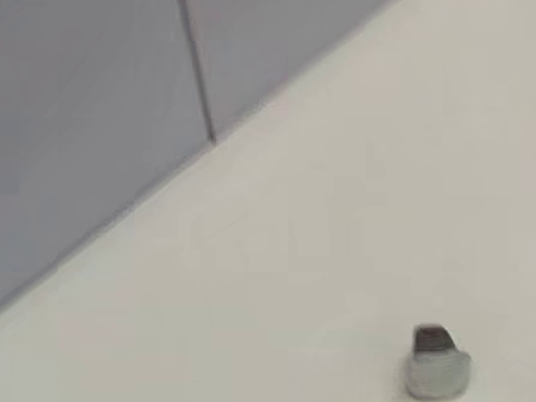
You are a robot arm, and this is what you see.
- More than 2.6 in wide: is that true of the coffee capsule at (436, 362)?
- Nope
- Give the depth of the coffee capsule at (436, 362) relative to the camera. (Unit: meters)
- 0.382 m
